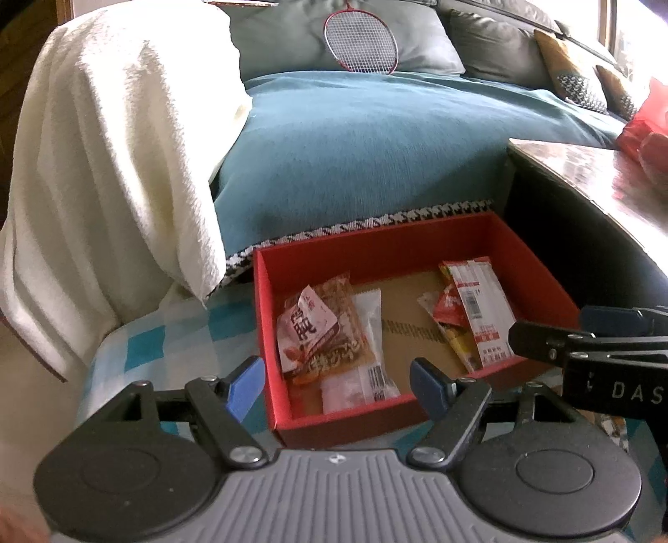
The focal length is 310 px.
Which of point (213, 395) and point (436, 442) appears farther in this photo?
point (213, 395)

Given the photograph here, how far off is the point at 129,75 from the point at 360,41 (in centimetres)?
69.6

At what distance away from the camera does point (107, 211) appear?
0.223 meters

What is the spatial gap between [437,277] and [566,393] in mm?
267

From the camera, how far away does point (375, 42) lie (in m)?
0.622

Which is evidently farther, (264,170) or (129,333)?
(129,333)

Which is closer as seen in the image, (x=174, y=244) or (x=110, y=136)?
(x=110, y=136)

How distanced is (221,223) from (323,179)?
104 millimetres

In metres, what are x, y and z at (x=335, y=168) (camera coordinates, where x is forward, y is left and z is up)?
(0.282, 0.002, 0.116)

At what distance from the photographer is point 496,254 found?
13.24 inches

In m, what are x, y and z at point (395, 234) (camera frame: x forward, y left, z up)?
(0.320, -0.062, 0.058)

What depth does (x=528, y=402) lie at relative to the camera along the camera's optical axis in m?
0.077

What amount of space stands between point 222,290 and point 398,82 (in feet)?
1.860

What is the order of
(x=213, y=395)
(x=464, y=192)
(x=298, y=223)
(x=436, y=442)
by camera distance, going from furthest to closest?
(x=464, y=192) > (x=298, y=223) > (x=213, y=395) > (x=436, y=442)

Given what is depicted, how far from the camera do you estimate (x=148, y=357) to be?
0.922 feet

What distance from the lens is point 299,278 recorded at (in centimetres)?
33.0

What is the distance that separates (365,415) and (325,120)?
295 mm

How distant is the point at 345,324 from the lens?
10.92 inches

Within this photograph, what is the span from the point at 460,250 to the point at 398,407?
0.225m

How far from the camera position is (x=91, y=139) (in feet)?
0.538

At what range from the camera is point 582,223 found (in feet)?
0.825

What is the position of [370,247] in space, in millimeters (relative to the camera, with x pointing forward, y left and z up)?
(324, -35, 44)

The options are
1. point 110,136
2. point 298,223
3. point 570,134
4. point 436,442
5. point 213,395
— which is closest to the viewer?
point 436,442
